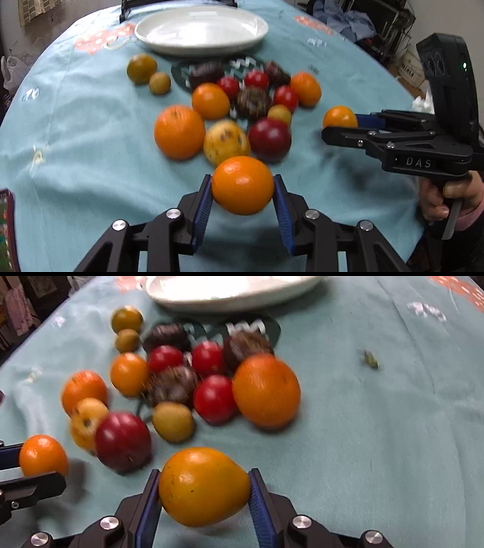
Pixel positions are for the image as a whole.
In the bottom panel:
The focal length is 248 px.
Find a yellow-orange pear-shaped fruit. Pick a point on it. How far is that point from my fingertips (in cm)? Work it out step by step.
Where the fingertips would meet: pixel (209, 481), depth ≈ 12.9 cm
Yellow-orange pear-shaped fruit: pixel (204, 486), depth ≈ 9.7 cm
Forward = object depth − fingertip depth = 9.7 − 12.9 = -3.2 cm
Right of the fingertips ≈ -0.2 cm
Down from the fingertips ≈ -0.7 cm
Straight-line distance = √(forward² + right² + down²) = √((-3.2)² + (-0.2)² + (-0.7)²) = 3.3 cm
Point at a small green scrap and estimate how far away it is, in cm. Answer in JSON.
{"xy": [371, 360], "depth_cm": 16.4}
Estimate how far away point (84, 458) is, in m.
0.182
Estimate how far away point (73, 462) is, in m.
0.182
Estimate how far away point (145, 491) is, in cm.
9.9
